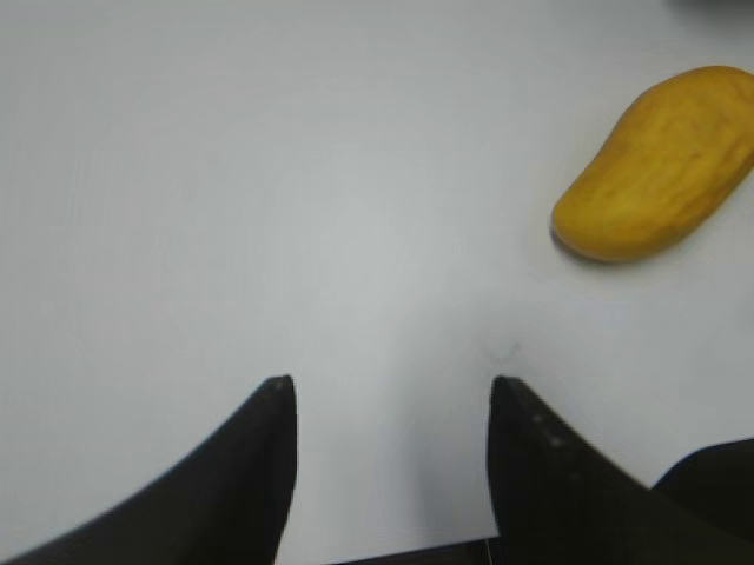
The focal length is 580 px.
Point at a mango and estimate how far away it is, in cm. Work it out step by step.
Position in the image: (657, 163)
Edges: (617, 123), (714, 211)
Apparent span = sqrt((714 - 617)**2 + (211 - 123)**2) = 131 px
Actual span ~ 5.7 cm
Distance = focal length * actual span / apparent span = 580 * 5.7 / 131 = 25.2 cm
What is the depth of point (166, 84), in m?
0.318
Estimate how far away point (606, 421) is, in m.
0.275
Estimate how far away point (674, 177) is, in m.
0.248
